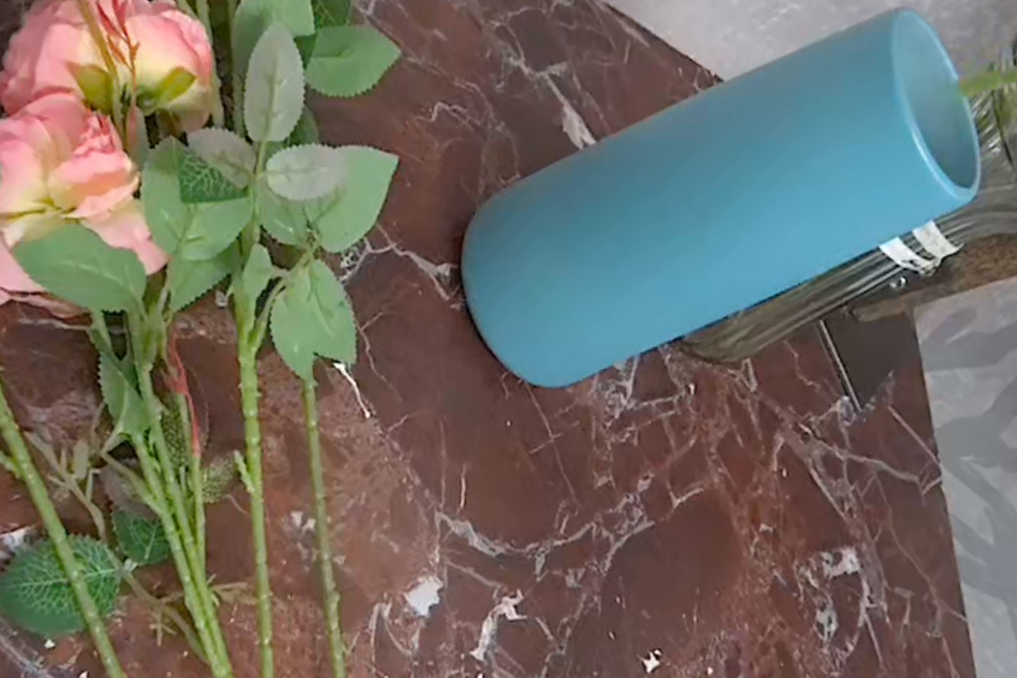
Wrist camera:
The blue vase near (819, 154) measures 8.3 cm across.
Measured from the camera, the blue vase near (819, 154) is 34.6 cm away.
